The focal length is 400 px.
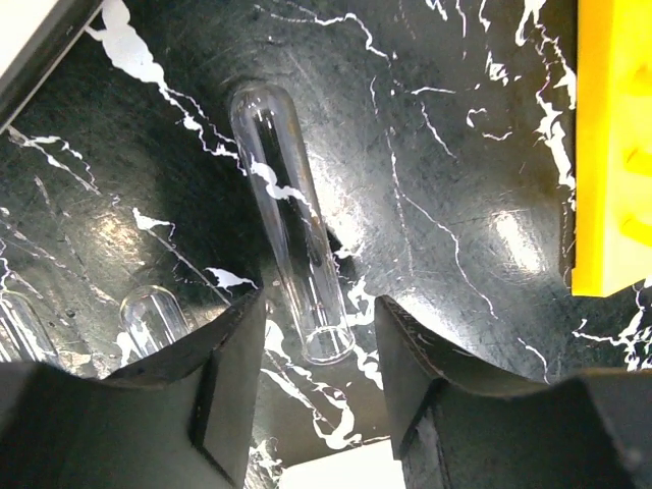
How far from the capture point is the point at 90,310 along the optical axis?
0.135 meters

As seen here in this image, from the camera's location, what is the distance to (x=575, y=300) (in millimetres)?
210

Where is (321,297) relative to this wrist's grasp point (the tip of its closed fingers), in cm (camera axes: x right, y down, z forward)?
(-0.1, 0.1, 1.2)

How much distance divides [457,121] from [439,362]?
10.1cm

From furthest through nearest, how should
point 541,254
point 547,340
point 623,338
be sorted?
1. point 623,338
2. point 547,340
3. point 541,254

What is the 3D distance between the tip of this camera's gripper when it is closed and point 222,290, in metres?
0.037

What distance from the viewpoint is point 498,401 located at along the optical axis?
47 millimetres

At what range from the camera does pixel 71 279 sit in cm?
13.0

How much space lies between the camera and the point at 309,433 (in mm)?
190

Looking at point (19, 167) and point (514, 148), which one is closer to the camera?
point (19, 167)

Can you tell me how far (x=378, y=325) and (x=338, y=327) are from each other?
3.5 centimetres

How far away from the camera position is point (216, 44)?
11.6cm

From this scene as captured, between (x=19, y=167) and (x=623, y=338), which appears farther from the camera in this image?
(x=623, y=338)

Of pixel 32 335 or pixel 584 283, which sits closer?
pixel 32 335

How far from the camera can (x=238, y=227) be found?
14.0cm

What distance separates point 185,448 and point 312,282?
9.7 cm

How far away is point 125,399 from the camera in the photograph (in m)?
0.045

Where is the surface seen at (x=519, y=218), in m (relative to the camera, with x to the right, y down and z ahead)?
(0.085, -0.013, 0.176)

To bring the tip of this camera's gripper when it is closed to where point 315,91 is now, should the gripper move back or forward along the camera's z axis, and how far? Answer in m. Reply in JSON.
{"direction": "back", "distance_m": 0.020}

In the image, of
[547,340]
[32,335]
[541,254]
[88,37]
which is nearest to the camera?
[88,37]

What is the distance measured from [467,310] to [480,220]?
4.5 cm

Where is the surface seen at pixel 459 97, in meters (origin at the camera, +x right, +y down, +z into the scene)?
(0.049, -0.056, 0.145)

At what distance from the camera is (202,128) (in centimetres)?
12.4

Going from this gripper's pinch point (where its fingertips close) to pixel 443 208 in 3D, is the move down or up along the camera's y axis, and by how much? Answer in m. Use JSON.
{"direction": "up", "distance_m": 0.036}

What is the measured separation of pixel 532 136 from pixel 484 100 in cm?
3.0

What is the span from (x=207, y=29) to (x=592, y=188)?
0.166 meters

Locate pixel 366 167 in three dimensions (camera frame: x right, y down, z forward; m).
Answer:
(0.014, -0.029, 0.145)
